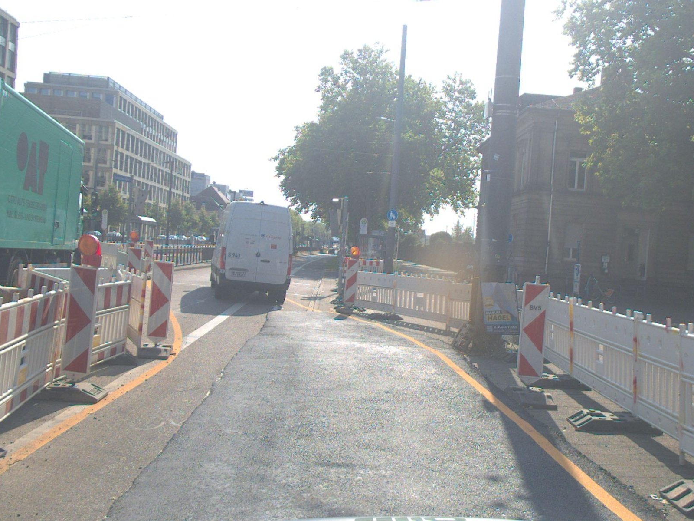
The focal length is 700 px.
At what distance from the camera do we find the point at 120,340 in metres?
9.08

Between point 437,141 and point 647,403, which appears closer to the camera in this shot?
point 647,403

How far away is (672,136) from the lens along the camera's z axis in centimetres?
2896

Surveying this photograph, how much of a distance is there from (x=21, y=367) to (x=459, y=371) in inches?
208

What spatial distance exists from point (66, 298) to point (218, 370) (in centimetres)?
272

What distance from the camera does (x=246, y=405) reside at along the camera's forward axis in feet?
23.8

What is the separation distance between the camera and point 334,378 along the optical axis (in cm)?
855

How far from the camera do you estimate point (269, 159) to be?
61335mm

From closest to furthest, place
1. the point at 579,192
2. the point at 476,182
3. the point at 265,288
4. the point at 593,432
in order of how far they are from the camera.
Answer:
the point at 593,432 < the point at 265,288 < the point at 579,192 < the point at 476,182

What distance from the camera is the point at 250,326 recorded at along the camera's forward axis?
14.4 metres

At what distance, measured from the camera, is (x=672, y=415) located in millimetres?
6215

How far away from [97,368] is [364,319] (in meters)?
8.31

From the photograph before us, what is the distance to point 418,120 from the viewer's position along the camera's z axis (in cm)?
5938

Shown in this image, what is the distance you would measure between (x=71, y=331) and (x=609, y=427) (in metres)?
5.40

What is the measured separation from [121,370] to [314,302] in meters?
12.8

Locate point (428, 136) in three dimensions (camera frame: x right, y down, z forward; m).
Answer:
(6.58, -9.48, 56.27)

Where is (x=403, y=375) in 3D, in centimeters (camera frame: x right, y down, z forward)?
(69, 134, 857)

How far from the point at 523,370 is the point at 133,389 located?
4.35 metres

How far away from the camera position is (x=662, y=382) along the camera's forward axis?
21.0ft

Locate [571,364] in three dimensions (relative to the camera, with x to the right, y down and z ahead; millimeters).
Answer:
(2973, 1321, 9188)

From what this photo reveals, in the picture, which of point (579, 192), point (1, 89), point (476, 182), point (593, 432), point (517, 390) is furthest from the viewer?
point (476, 182)

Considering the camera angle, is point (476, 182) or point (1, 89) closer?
point (1, 89)
